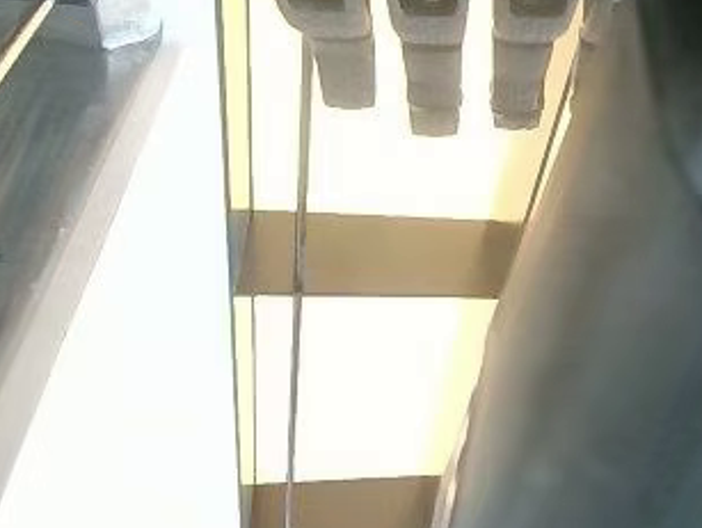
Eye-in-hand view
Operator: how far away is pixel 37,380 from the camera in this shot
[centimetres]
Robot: 30.3 centimetres
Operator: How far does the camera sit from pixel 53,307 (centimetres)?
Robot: 32.6 centimetres
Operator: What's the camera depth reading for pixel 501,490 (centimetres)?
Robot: 7.5 centimetres
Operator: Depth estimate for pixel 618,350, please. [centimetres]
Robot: 5.8 centimetres
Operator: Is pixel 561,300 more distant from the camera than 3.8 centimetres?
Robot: yes
